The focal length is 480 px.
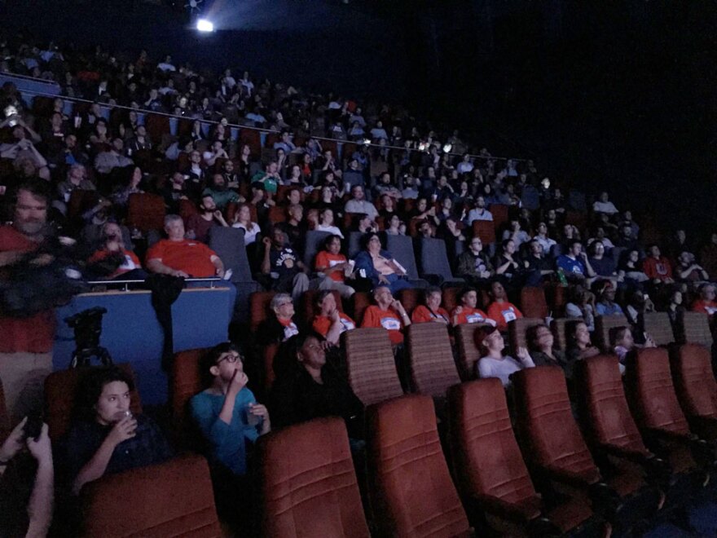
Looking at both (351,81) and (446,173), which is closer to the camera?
(446,173)

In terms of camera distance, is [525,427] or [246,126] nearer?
[525,427]

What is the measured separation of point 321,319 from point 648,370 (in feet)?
5.12

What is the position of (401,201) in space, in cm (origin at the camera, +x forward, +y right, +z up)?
(496, 45, 70)

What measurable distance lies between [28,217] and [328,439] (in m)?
1.15

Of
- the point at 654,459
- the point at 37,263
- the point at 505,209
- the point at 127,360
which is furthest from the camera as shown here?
the point at 505,209

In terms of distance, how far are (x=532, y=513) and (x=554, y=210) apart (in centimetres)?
480

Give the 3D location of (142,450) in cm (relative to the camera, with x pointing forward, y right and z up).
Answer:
(125, -56, -47)

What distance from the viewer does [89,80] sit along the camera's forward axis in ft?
17.0

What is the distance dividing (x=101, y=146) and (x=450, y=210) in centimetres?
340

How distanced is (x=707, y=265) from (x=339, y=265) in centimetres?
466

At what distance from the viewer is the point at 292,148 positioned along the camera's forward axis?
543 centimetres

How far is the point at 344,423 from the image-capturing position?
1158 millimetres

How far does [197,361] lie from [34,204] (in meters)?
0.69

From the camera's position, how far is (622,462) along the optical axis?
179cm

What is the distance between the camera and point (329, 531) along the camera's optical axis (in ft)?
3.48

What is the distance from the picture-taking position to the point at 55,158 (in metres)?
3.54

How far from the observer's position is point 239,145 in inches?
201

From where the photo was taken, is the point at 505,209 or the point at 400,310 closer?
the point at 400,310

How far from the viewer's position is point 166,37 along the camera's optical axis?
765 centimetres

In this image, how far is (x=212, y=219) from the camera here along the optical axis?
332 centimetres

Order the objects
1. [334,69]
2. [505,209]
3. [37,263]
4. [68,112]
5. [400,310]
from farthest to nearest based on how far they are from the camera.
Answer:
1. [334,69]
2. [505,209]
3. [68,112]
4. [400,310]
5. [37,263]

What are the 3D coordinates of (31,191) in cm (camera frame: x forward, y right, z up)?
(144, -98, 23)
